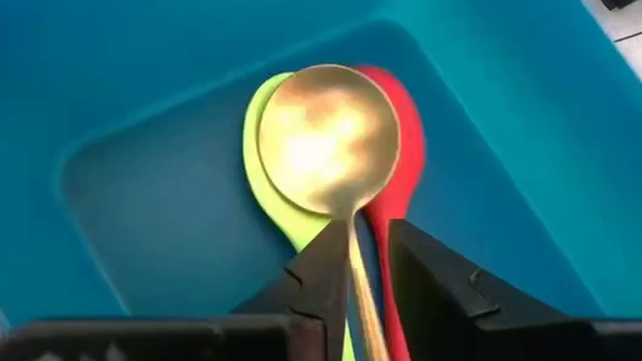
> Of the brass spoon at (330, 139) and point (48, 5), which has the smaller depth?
Point (48, 5).
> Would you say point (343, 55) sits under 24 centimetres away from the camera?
Yes.
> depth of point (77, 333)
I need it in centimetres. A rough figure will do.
4 centimetres.
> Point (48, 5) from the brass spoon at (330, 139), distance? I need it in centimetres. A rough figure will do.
8 centimetres.
